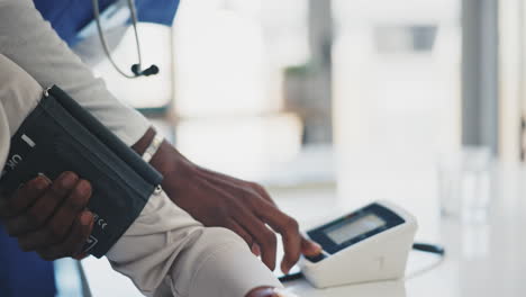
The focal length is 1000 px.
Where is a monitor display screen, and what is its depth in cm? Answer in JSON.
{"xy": [353, 228], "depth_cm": 96.6}
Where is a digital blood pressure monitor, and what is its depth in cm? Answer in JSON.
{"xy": [362, 246], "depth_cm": 91.0}
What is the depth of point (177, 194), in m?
0.896
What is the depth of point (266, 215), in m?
0.900
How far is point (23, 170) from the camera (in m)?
0.782
